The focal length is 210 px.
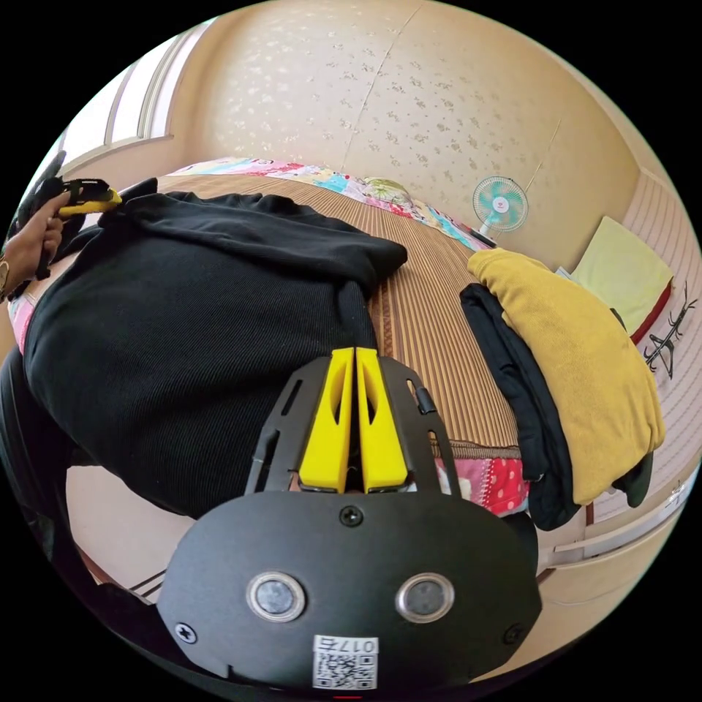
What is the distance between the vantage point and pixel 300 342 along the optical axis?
215 mm

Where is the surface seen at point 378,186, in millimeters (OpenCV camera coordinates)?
(190, -1241, 1172)

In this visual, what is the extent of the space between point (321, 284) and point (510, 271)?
0.950 ft

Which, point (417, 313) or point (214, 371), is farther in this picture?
point (417, 313)

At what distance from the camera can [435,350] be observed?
0.950 feet

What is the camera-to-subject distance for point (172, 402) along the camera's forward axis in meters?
0.129

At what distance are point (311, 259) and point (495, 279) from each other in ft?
0.942

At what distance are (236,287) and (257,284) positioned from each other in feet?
0.092

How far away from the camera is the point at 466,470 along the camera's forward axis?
18.9 centimetres

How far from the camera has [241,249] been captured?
0.266 metres

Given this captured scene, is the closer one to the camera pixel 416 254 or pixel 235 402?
pixel 235 402

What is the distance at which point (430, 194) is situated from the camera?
1437 mm

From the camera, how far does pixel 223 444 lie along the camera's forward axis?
137 mm

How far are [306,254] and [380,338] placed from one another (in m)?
0.172

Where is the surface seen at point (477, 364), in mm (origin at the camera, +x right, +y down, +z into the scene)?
(209, 10, 305)

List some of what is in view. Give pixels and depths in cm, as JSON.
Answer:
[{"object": "bamboo mat", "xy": [431, 322], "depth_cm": 33.3}]

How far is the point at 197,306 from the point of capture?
0.193m

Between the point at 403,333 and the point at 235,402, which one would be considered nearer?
the point at 235,402
